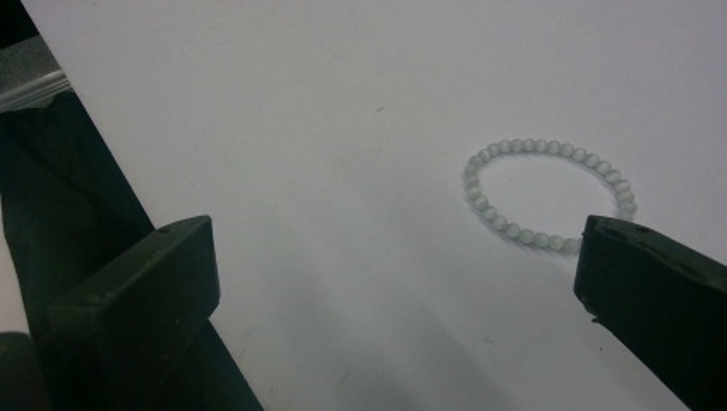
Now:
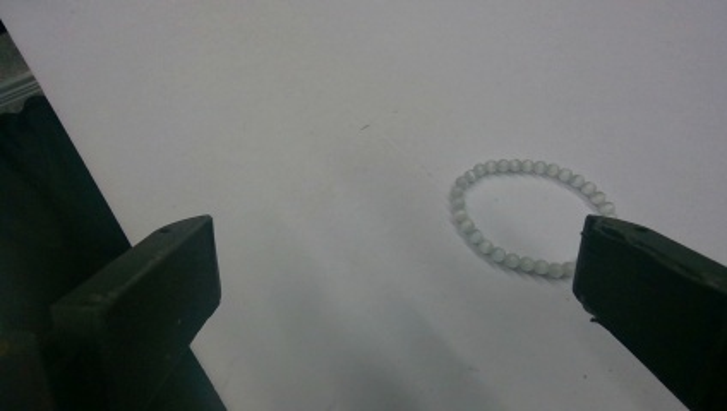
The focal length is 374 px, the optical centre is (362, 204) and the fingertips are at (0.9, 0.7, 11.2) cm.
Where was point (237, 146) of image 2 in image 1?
[253, 129]
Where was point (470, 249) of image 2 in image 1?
[484, 225]
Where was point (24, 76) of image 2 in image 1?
[54, 74]
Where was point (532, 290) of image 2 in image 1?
[546, 265]
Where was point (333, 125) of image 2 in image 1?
[347, 108]
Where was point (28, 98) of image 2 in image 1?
[56, 94]
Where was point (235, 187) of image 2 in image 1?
[252, 168]
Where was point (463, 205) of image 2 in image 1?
[477, 183]
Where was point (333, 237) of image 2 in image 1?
[346, 215]
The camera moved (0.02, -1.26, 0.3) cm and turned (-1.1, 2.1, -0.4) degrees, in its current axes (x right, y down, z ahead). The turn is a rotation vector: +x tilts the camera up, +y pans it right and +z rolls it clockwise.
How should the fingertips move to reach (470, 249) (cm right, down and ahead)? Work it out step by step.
Same point in image 1: (484, 225)
Lens distortion: small
With the camera's turn undone = (484, 225) rotated by (1.1, -2.1, 0.4) degrees = (469, 218)
Shift in y = 218 − 249 = -31 px
Pixels from centre = 218 − 204 = 14 px
Depth = (focal length × move down − pixels from centre × move ahead) ÷ shift = (374 × (-1.26) − 14 × 0.3) ÷ (-31) = (-471.24 − 4.2) ÷ (-31) = -475.44 ÷ (-31) = 15.3 cm
Right of the camera = (x − centre x) × depth ÷ focal length = (470 − 362) × 15.3 ÷ 374 = 4.4 cm
Down from the camera = (y − centre y) × depth ÷ focal length = (249 − 204) × 15.3 ÷ 374 = 1.8 cm
From the fingertips = (right, down, depth) − fingertips = (4.4, 1.8, 15.3) − (0.9, 0.7, 11.2) = (3.5, 1.1, 4.1) cm
Between the fingers? no
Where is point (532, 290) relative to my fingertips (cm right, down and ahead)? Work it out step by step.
Same point in image 1: (546, 265)
Lens distortion: small
With the camera's turn undone = (546, 265) rotated by (1.1, -2.1, 0.4) degrees = (528, 258)
Shift in y = 258 − 290 = -32 px
Pixels from centre = 258 − 204 = 54 px
Depth = (focal length × move down − pixels from centre × move ahead) ÷ shift = (374 × (-1.26) − 54 × 0.3) ÷ (-32) = (-471.24 − 16.2) ÷ (-32) = -487.44 ÷ (-32) = 15.2 cm
Right of the camera = (x − centre x) × depth ÷ focal length = (532 − 362) × 15.2 ÷ 374 = 6.9 cm
Down from the camera = (y − centre y) × depth ÷ focal length = (290 − 204) × 15.2 ÷ 374 = 3.5 cm
From the fingertips = (right, down, depth) − fingertips = (6.9, 3.5, 15.2) − (0.9, 0.7, 11.2) = (6.0, 2.8, 4.0) cm
Between the fingers? no
